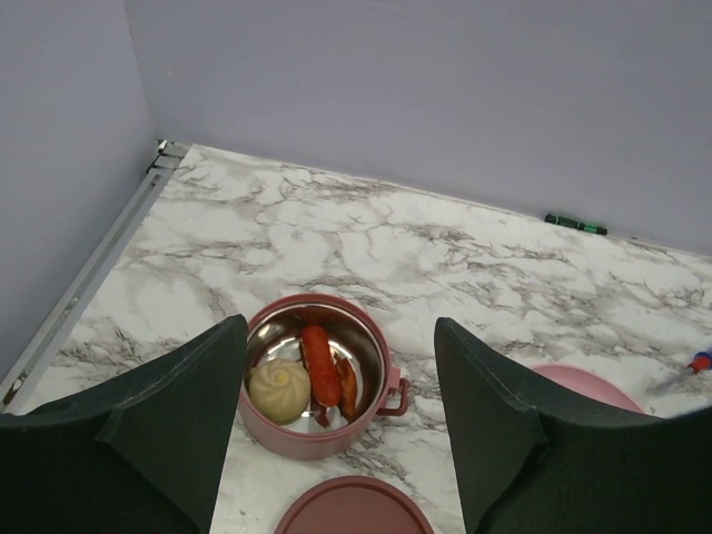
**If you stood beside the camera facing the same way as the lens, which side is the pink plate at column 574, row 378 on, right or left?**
Right.

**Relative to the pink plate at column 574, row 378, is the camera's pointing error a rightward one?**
No.

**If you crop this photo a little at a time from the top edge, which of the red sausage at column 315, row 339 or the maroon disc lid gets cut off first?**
The red sausage.

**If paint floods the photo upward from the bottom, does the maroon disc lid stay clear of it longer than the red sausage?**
No.

